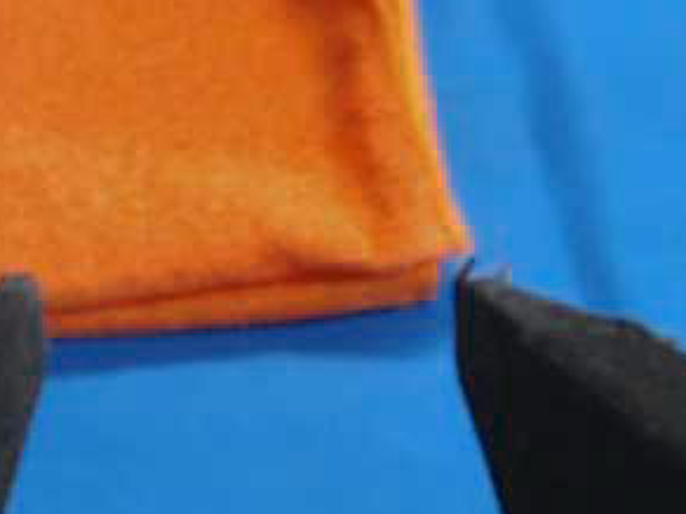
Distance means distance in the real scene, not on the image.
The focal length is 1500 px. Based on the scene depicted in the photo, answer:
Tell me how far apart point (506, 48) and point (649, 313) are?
0.105 metres

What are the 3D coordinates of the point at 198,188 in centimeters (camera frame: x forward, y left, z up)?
(42.5, 4.1, 1.9)

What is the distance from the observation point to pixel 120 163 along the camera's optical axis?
434 mm

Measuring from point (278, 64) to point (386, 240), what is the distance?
7.6 centimetres

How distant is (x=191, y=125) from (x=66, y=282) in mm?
65

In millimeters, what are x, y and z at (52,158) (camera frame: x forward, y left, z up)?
(437, 86, 29)

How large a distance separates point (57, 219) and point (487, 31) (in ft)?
0.487

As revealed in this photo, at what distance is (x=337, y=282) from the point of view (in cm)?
40.9

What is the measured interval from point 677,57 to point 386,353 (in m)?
0.140

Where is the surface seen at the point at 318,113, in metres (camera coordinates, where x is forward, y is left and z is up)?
(0.441, 0.007, 0.042)

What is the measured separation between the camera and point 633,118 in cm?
44.9

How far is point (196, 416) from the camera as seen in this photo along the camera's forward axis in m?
0.387

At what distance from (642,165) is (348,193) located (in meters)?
0.085

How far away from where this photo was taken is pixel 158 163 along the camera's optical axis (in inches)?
17.03

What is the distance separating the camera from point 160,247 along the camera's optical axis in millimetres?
413

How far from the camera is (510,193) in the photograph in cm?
43.2

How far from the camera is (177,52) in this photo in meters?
0.460

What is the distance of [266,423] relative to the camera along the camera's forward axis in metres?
0.386
